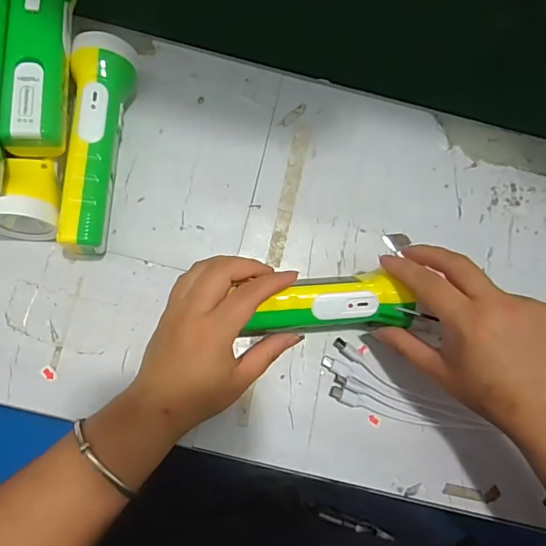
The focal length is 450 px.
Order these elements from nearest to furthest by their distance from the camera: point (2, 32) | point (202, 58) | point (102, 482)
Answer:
point (102, 482), point (2, 32), point (202, 58)

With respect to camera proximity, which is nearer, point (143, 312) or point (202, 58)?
point (143, 312)

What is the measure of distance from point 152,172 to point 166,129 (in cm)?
4.2

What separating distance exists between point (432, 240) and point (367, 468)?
0.196 metres

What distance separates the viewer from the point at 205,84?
0.395 metres

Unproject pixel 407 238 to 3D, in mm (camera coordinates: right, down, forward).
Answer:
(114, -30, 391)

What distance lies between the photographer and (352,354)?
358 mm

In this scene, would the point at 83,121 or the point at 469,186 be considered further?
the point at 469,186

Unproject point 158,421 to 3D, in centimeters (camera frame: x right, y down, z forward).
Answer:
(-7.5, 9.6, 28.4)

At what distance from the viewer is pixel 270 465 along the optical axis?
0.335 meters

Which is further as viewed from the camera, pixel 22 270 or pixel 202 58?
pixel 202 58

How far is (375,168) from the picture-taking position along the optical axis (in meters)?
0.400

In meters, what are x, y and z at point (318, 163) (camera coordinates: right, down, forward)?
(0.038, -0.097, 0.395)

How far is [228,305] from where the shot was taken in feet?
0.956

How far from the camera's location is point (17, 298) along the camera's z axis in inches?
13.19

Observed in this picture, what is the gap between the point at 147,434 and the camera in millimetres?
282

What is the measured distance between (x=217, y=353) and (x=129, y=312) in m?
0.102

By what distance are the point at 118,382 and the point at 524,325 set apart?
281mm

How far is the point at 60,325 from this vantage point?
33.6cm

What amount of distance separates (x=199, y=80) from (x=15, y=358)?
0.280 metres

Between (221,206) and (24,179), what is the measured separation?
0.151 metres

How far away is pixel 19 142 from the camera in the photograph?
29.5 centimetres

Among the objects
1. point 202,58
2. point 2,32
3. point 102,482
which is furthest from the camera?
point 202,58
